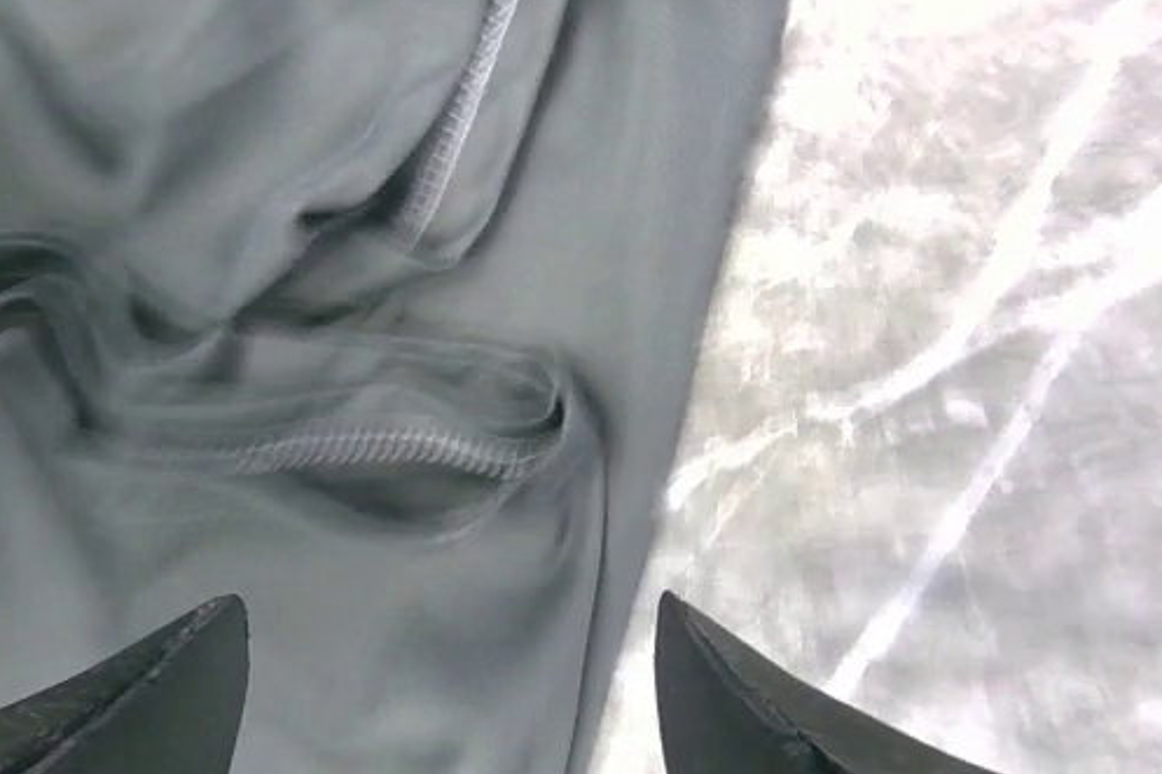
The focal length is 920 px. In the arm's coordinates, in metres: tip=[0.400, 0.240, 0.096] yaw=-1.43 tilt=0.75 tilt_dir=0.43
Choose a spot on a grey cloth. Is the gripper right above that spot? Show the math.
Grey cloth: pixel (328, 249)
Going straight down, the gripper lands at: (549, 527)
Error right in the picture ≈ -0.056 m
Error up in the picture ≈ 0.069 m
Picture right, in the arm's axes = (cos(yaw), sin(yaw)) = (cos(-1.43), sin(-1.43)) = (0.140, -0.990)
Picture up, in the arm's axes = (-sin(yaw), cos(yaw)) = (0.990, 0.140)
Move = error right × picture right + error up × picture up = -0.056 × (0.140, -0.990) + 0.069 × (0.990, 0.140) = (0.060, 0.065) m
Goal = tip + move = (0.400, 0.240) + (0.060, 0.065) = (0.460, 0.305) m
Distance to move = √(0.060² + 0.065²) = 0.088 m
Lined up (within 0.02 m)? 0.088 ≥ 0.02, so no
